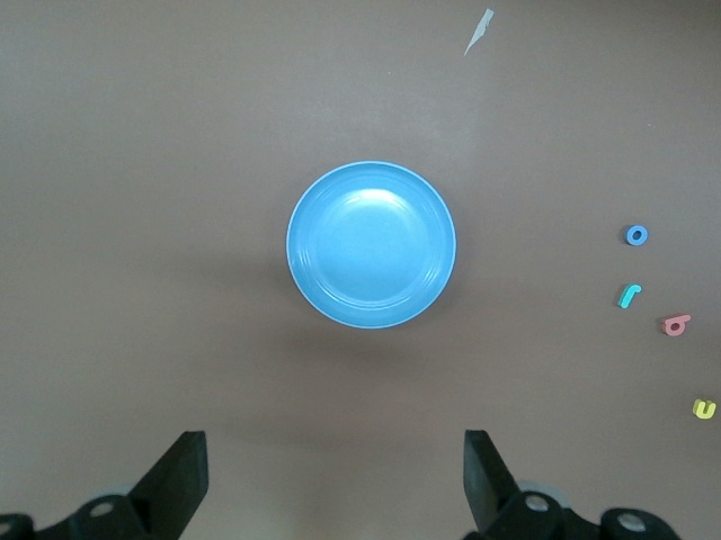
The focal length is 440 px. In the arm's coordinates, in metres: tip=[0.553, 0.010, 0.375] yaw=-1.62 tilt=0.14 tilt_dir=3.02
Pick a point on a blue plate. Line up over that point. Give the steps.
Blue plate: pixel (372, 244)
Spot straight below the gripper: (358, 257)
Gap right in the picture ≈ 0.016 m
Gap up in the picture ≈ 0.015 m
Picture right, in the arm's axes = (cos(yaw), sin(yaw)) = (cos(-1.62), sin(-1.62)) = (-0.049, -0.999)
Picture up, in the arm's axes = (-sin(yaw), cos(yaw)) = (0.999, -0.049)
Move = gap right * picture right + gap up * picture up = 0.016 * (-0.049, -0.999) + 0.015 * (0.999, -0.049) = (0.014, -0.017) m
Target = tip + move = (0.553, 0.010) + (0.014, -0.017) = (0.567, -0.007) m
Length of the move = sqrt(0.014^2 + (-0.017)^2) = 0.022 m
Already lined up (within 0.02 m)? 0.022 >= 0.02, so no
